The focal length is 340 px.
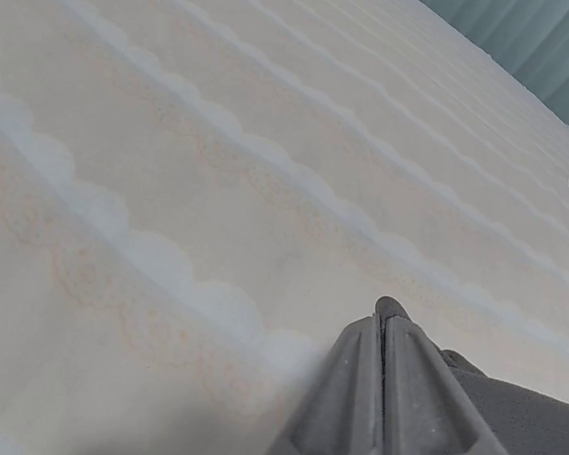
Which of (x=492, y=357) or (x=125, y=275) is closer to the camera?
(x=125, y=275)

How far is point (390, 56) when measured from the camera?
1.091 ft

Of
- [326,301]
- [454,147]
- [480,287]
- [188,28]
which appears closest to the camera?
[326,301]

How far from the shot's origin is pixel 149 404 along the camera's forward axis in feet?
0.305

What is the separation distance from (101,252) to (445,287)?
0.152 meters

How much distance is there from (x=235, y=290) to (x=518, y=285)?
18.0 cm

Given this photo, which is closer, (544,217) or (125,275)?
(125,275)

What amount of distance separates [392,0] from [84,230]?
2.476 feet

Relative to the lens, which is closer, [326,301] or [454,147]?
[326,301]

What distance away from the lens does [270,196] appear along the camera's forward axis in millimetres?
153

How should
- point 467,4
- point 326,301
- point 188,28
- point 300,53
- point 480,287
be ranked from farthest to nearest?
point 467,4 > point 300,53 > point 188,28 > point 480,287 > point 326,301

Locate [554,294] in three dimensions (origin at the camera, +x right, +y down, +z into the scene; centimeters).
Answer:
(19.2, 6.0, 19.7)

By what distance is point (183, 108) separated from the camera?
16.0cm

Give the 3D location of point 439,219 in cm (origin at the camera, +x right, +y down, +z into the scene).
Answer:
(9.5, -0.2, 19.4)

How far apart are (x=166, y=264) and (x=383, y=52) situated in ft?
1.108

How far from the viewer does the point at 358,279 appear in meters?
0.145

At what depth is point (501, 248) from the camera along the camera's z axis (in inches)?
8.01

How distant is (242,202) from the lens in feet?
0.475

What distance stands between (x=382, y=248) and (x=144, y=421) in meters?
0.121

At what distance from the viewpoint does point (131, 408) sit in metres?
0.091

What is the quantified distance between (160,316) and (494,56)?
5.032ft

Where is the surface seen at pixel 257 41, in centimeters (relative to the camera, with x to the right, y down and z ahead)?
(-2.6, -13.3, 22.5)

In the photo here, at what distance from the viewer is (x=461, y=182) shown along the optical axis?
0.769ft
